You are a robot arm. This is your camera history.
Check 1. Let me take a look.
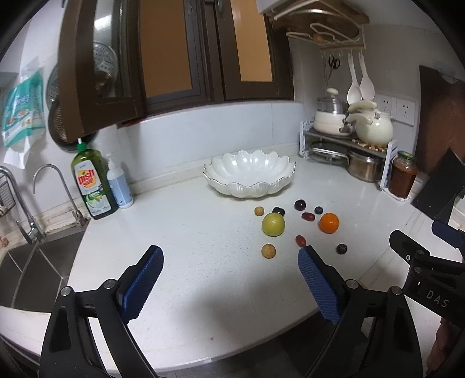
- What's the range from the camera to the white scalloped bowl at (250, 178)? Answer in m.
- ~0.592 m
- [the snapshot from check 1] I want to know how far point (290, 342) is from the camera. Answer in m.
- ~0.202 m
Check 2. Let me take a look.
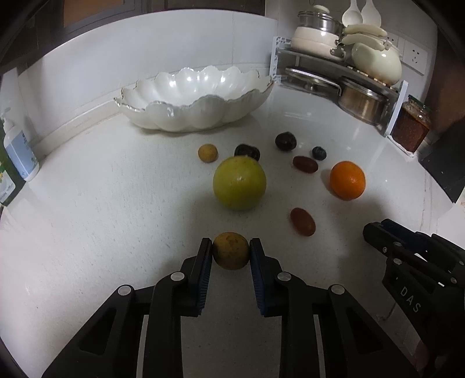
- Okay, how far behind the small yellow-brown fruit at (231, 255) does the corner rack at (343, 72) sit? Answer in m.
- ~0.320 m
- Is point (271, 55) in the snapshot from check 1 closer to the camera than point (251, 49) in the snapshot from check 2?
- no
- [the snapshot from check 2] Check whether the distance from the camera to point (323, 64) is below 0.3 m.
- no
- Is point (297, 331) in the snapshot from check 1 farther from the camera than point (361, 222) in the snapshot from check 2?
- yes
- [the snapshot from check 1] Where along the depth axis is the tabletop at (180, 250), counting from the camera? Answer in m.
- ~0.349 m
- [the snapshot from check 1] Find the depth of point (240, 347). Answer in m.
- ~0.175 m
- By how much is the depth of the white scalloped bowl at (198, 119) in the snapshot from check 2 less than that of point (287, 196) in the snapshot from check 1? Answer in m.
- 0.278 m
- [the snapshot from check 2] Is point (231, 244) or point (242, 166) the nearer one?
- point (231, 244)
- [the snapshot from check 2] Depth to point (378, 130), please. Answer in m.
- ~0.337 m
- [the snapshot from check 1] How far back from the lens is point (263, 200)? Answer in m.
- ~0.481 m
